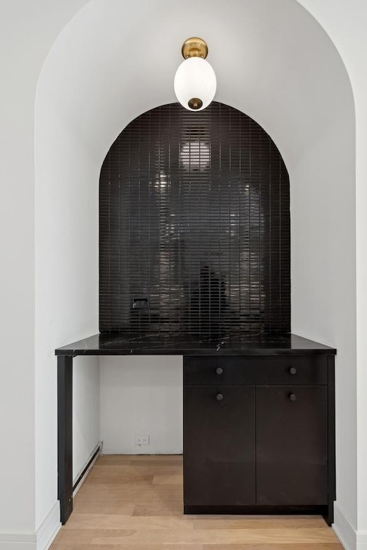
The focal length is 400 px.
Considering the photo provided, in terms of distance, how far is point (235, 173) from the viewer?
9.31 ft

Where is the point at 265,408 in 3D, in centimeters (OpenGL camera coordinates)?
(42, -68, -201)

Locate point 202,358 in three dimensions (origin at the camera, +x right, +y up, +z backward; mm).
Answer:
(97, -426, -2039)

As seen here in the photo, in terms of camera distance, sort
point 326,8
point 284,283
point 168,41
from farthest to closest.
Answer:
point 284,283, point 168,41, point 326,8

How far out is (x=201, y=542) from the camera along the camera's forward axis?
1.83m

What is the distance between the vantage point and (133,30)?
2018 millimetres

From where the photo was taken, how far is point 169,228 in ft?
9.32

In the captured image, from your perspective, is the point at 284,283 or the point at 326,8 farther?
the point at 284,283

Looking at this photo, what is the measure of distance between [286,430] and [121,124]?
7.25ft

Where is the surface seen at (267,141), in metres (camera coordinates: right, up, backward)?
(0.58, 0.92, -2.83)

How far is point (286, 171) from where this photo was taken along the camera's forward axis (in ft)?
9.26

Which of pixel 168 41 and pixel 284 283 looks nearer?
pixel 168 41

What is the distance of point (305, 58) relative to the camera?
1.98m

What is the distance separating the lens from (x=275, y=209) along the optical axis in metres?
2.81

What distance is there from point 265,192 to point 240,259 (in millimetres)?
499

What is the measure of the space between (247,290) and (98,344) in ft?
3.74

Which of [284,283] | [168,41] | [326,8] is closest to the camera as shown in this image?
[326,8]

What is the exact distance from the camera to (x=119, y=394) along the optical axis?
281cm

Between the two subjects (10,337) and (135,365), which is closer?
(10,337)

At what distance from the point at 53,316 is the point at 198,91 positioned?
4.22 ft

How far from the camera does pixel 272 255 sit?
110 inches

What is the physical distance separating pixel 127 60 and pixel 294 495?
2.43 m

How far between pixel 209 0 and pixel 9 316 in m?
1.69
